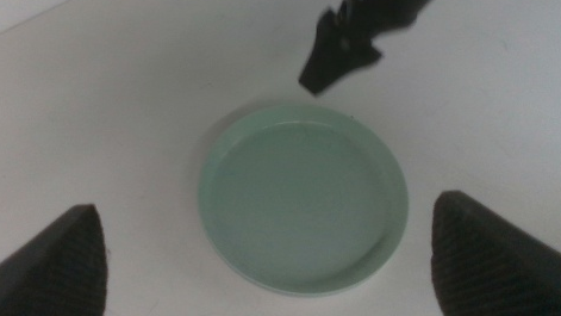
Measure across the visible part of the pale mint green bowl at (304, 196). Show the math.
Real size ≈ 19.3 cm
Edges: (199, 200), (406, 200)
Size in pixels = 406 − 199 = 207 px
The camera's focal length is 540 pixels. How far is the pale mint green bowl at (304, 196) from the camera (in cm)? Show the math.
Depth = focal length × real size ÷ size in pixels = 540 × 19.3 ÷ 207 = 50.3 cm
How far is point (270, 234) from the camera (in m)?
0.491
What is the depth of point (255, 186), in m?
0.526
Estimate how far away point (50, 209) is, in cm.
50.2
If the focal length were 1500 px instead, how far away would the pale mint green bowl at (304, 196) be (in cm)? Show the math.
Depth = focal length × real size ÷ size in pixels = 1500 × 19.3 ÷ 207 = 139.9 cm
